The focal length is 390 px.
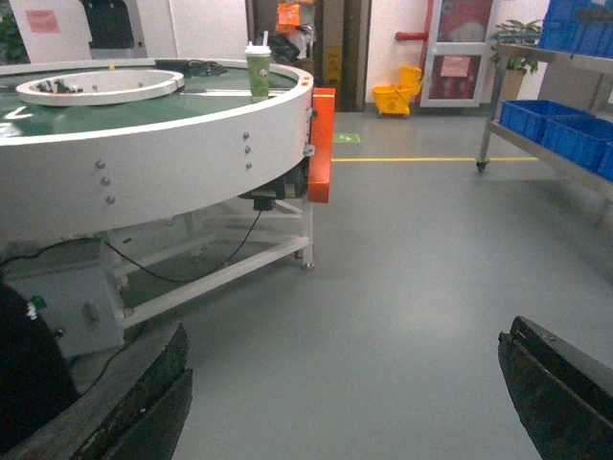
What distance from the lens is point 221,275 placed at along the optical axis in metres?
1.544

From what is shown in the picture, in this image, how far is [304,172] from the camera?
1490 mm

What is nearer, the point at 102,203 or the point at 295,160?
the point at 102,203

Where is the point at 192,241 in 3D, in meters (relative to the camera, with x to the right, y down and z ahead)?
(-0.567, 0.010, 1.804)

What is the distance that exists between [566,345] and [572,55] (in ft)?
8.142

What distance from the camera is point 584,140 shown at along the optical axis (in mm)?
1949

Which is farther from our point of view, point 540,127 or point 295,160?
point 540,127

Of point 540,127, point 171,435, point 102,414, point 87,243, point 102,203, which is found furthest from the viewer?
point 540,127

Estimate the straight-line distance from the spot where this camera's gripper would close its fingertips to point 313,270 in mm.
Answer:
1766

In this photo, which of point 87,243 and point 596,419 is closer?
point 596,419

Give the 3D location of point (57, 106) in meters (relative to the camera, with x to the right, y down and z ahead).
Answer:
(-0.881, -0.458, 1.321)

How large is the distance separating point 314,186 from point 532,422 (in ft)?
4.562

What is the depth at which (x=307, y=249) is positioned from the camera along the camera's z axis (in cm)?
182.7

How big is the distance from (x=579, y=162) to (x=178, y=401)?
239.2 cm

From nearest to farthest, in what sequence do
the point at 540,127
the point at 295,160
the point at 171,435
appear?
the point at 171,435 → the point at 295,160 → the point at 540,127

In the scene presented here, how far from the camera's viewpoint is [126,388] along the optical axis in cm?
7.2

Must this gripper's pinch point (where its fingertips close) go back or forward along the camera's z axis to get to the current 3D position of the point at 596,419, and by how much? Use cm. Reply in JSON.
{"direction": "back", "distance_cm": 2.8}

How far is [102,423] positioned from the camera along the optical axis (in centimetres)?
6.6

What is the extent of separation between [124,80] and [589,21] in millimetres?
2384

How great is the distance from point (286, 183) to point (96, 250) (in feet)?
2.279

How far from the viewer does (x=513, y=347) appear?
0.098 m

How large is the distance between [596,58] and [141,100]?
6.729ft

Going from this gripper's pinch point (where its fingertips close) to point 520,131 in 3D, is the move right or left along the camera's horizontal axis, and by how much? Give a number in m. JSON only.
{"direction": "right", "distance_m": 1.320}

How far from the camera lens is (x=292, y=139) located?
4.300 ft

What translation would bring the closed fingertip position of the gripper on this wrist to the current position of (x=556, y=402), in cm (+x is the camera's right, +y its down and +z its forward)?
(4.3, 1.2, -1.8)

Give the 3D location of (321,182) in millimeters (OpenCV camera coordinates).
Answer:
(24, -217, 1463)

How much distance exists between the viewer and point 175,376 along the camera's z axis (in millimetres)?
112
